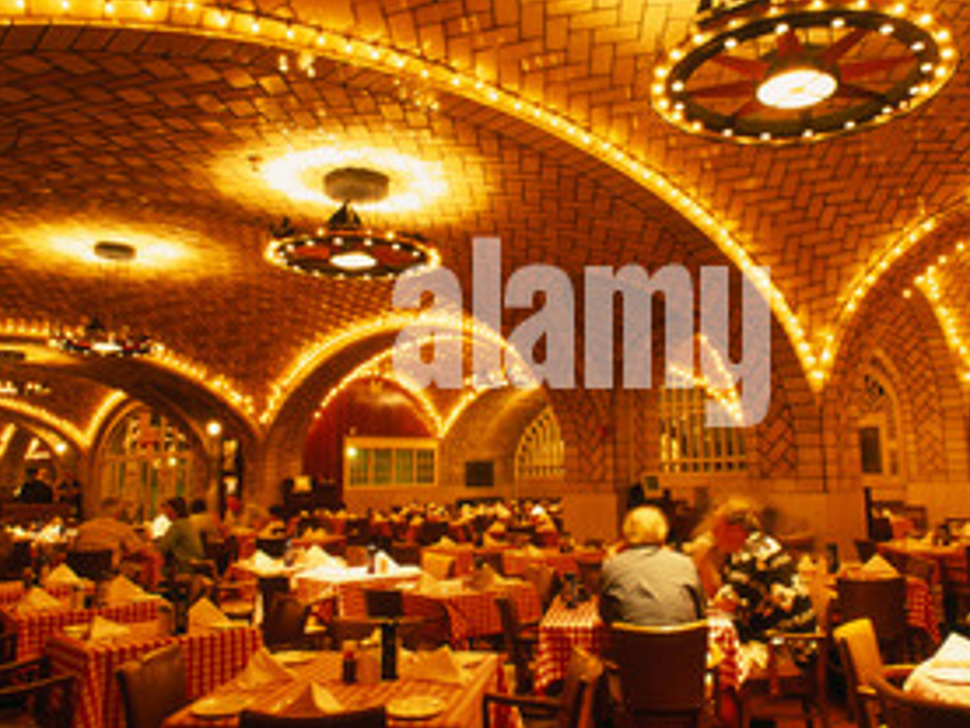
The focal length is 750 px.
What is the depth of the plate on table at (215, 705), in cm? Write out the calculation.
Edges: (188, 707), (246, 706)
Physical span ≈ 21.0 cm
Span in the image = √((246 - 188)² + (707 - 706)²) = 58 px
Distance from the camera = focal length · physical span / span in the image = 750 · 21.0 / 58 = 271.6 cm
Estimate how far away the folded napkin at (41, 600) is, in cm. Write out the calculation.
Edges: (16, 606), (64, 602)
Physical span ≈ 33.9 cm
Span in the image = √((64 - 16)² + (606 - 602)²) = 48 px
Distance from the camera = focal length · physical span / span in the image = 750 · 33.9 / 48 = 529.7 cm
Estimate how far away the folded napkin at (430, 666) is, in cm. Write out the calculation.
Edges: (399, 664), (461, 666)
Physical span ≈ 25.8 cm
Span in the image = √((461 - 399)² + (666 - 664)²) = 62 px
Distance from the camera = focal length · physical span / span in the image = 750 · 25.8 / 62 = 312.1 cm
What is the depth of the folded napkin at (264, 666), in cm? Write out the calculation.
Edges: (254, 651), (291, 682)
Physical span ≈ 19.6 cm
Span in the image = √((291 - 254)² + (682 - 651)²) = 48 px
Distance from the camera = focal length · physical span / span in the image = 750 · 19.6 / 48 = 306.3 cm
